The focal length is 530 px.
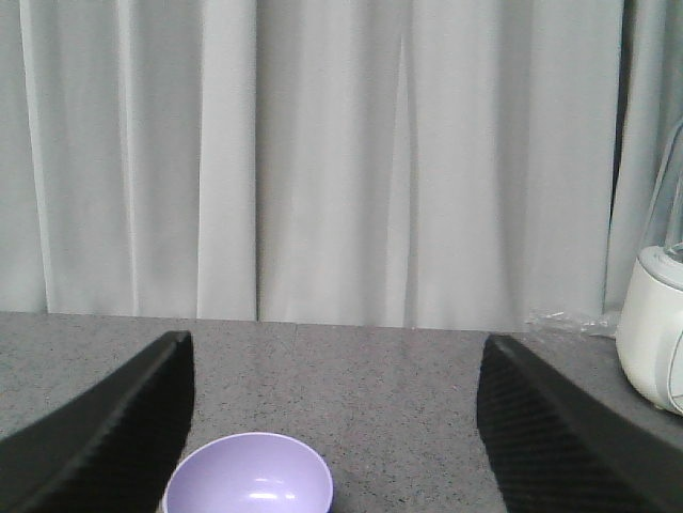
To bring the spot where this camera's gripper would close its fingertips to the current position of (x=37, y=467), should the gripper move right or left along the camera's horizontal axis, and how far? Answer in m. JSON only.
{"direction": "left", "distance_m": 0.038}

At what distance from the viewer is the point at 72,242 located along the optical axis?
2.664 feet

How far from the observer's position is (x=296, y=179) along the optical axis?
2.671 feet

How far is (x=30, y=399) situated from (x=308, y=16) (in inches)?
23.88

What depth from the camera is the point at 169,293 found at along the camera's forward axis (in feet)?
2.759

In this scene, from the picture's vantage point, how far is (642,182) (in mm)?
767

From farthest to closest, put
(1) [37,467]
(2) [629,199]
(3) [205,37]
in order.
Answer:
(2) [629,199] > (3) [205,37] > (1) [37,467]

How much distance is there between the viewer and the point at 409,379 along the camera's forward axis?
27.65 inches

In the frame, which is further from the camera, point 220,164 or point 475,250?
point 475,250

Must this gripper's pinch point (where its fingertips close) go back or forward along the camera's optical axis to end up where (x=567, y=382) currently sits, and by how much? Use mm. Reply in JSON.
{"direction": "back", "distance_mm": 24}

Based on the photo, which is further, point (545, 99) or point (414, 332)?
point (414, 332)

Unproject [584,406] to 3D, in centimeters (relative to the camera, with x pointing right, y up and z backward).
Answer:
(4.0, -2.8, -8.7)

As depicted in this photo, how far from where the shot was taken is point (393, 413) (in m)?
0.631

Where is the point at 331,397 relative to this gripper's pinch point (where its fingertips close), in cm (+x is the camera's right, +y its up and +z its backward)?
(-1.3, -16.6, -53.6)

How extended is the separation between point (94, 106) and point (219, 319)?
1.201 feet

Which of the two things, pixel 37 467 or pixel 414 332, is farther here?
pixel 414 332

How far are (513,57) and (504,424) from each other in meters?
0.742

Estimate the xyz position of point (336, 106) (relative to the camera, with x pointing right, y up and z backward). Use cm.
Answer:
(-0.7, 19.3, -77.4)

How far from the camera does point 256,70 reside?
29.83 inches

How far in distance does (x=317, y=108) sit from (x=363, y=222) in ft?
0.607

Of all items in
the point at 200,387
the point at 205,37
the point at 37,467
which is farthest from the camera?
the point at 205,37

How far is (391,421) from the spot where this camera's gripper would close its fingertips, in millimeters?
530

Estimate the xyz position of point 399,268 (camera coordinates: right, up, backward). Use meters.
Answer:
(0.093, -0.049, -0.843)

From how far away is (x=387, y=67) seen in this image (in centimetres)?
76.1

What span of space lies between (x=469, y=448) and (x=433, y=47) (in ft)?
1.727

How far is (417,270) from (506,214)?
16.2 cm

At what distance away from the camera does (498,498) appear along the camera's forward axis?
1.676 ft
